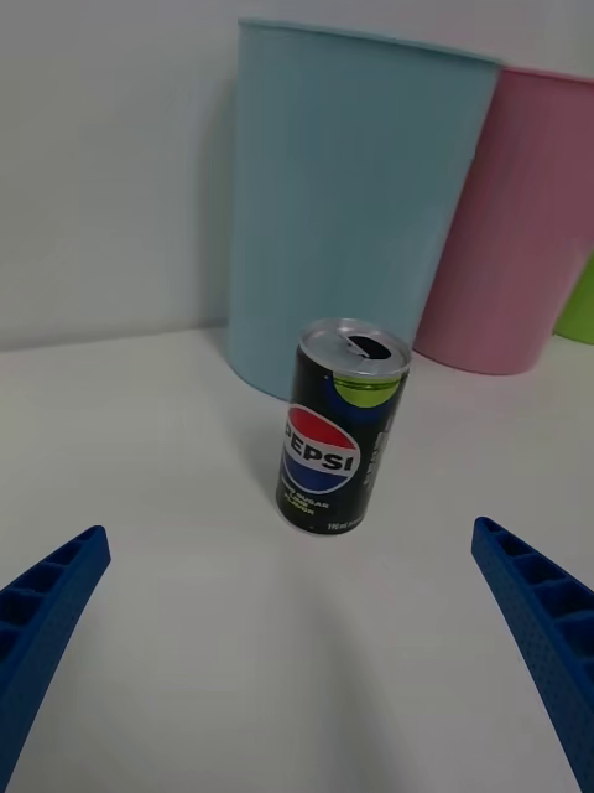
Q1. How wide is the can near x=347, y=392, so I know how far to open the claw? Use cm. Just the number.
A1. 4.8

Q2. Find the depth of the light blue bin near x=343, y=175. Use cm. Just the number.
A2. 26.6

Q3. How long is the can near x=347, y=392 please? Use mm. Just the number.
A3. 111

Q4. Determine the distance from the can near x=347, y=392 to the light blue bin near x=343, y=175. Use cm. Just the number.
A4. 13.3

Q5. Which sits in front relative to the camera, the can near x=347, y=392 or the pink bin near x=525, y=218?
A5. can

